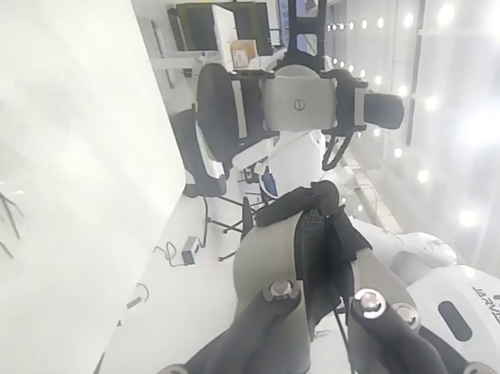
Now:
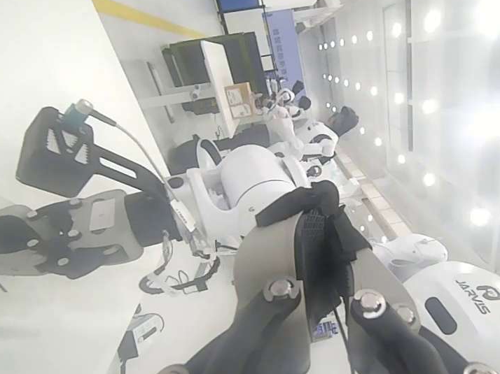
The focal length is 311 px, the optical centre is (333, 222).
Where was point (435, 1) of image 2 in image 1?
out of view
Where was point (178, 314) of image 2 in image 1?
[164, 286]
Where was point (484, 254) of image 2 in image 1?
[468, 255]
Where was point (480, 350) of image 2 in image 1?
[493, 360]
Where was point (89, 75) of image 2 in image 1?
[105, 28]
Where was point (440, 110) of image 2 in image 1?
[442, 107]
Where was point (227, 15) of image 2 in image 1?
out of view
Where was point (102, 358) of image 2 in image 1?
[101, 331]
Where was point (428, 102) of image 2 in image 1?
[432, 98]
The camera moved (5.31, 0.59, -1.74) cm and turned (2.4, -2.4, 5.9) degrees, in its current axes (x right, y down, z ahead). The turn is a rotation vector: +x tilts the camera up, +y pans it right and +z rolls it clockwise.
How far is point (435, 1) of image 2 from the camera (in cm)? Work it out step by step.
Match in image 1: out of view, so can't triangulate
Estimated depth ~ 532.1 cm
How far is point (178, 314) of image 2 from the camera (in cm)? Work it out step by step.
Match in image 1: (164, 286)
Lens distortion: small
Without the rotation = (164, 286) rotated by (-2.4, 2.4, -5.9) degrees = (187, 314)
Shift in x = 187 - 178 = 9 px, too small to triangulate
Estimated depth ~ 210.3 cm
